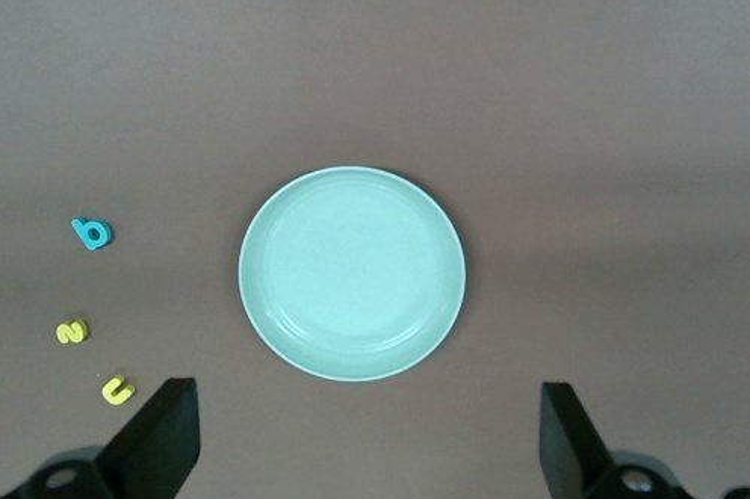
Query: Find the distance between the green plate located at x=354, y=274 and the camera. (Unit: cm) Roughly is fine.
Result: Looks like 53 cm.
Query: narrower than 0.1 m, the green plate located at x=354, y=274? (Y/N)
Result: N
